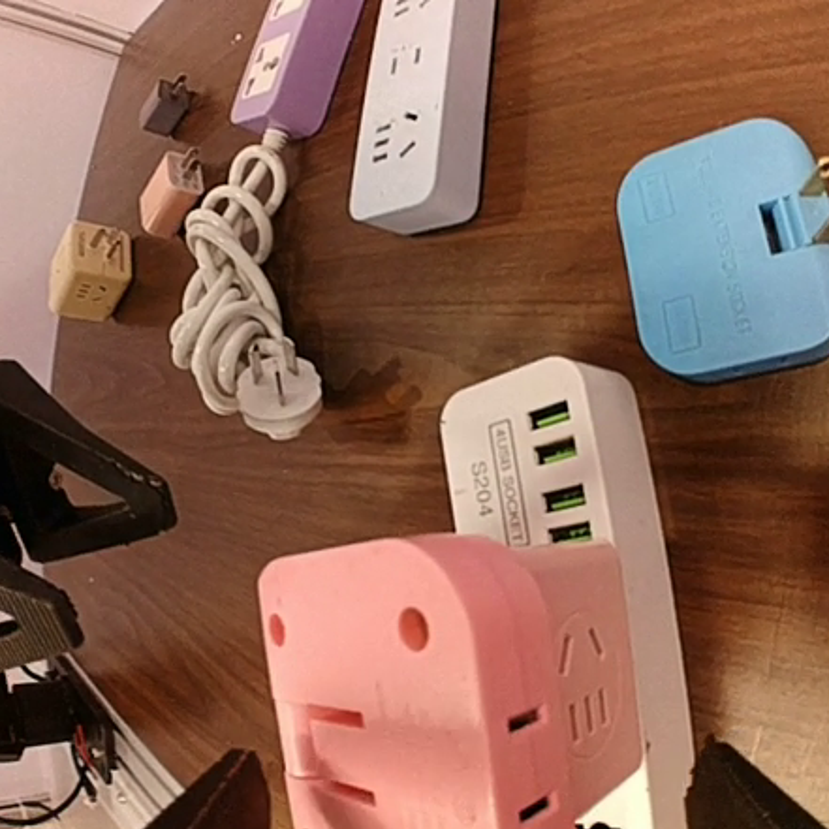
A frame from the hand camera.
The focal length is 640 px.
> A rangefinder aimed at the blue adapter seen at (737,254) accidentally measured the purple strip seen at (299,47) instead. Is the resulting reading for the blue adapter seen at (737,254) too high or too low?
1. too high
2. too low
1. too high
> Moving at the same steady speed straight from the camera, which could the gripper reach last, the pink plug seen at (422,734) or the purple strip seen at (299,47)?
1. the pink plug
2. the purple strip
2. the purple strip
> Scanning the image right to left, which of the pink plug seen at (422,734) or the white power strip seen at (610,470) would the arm reach last?
1. the pink plug
2. the white power strip
1. the pink plug
> With pixel columns counted from the left edge, is the white power strip seen at (610,470)'s column minus the centre column negative or positive?
1. negative
2. positive
2. positive
> Tapping the purple strip seen at (299,47) on its left side as the camera sees it: will that move the purple strip seen at (299,47) away from the blue adapter seen at (737,254)?
1. yes
2. no
2. no
> Which of the grey-blue power strip seen at (422,94) or the blue adapter seen at (737,254) survives longer if the picture is cropped downward from its top?
1. the blue adapter
2. the grey-blue power strip
1. the blue adapter
